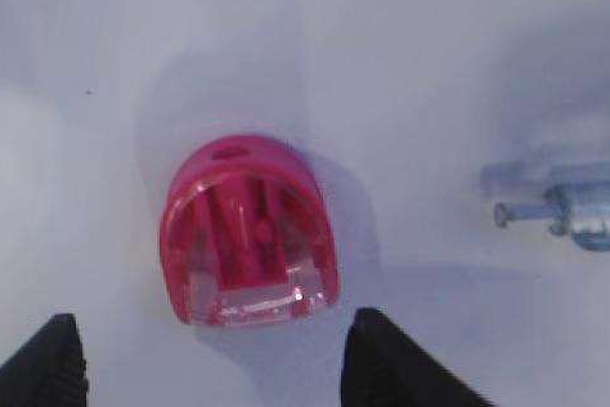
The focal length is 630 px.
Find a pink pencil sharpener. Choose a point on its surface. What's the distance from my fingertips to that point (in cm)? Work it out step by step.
Where the fingertips would meet: at (208, 329), depth: about 12.1 cm
Pink pencil sharpener: at (247, 246), depth: about 13.1 cm
Forward = object depth - fingertip depth = 13.1 - 12.1 = 1.0 cm
Right of the fingertips: about 0.8 cm
Down from the fingertips: about -1.5 cm
Straight-line distance = sqrt(forward^2 + right^2 + down^2) = sqrt(1.0^2 + 0.8^2 + (-1.5)^2) = 2.0 cm
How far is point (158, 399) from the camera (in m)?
0.168
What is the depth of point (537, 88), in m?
0.131
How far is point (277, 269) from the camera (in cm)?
13.3
